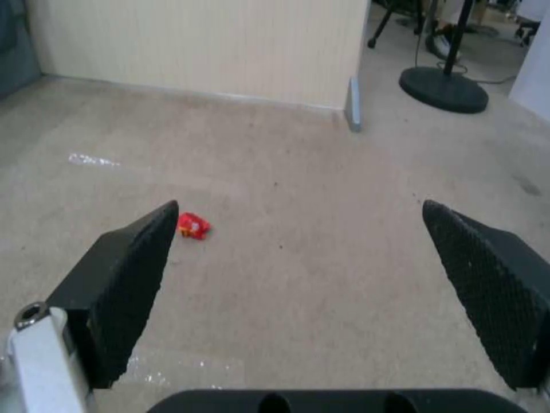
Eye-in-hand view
Say the depth of the surface at column 341, row 265. I need it in cm. No need to be exact. Format: JSON
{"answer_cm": 56}
Tell me the distance from the camera to the surface at column 61, row 93. I need it in cm. No need to be exact. Format: JSON
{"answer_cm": 102}
From where this photo was taken, how far away is the surface at column 483, row 359? I need it in cm. No need to be exact. Format: JSON
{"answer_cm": 45}
distance the surface at column 472, row 77 and the surface at column 451, row 174
I need it in cm. No need to be exact. Format: JSON
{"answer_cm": 104}
What's the range from the camera to the surface at column 94, row 112? I need it in cm. No need to be exact. Format: JSON
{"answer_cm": 94}
What is the depth value of the surface at column 267, row 197? I need it in cm. No need to be exact. Format: JSON
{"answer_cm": 70}
What's the range from the camera to the surface at column 451, row 174? I need it in cm. No need to be exact. Format: JSON
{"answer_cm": 84}
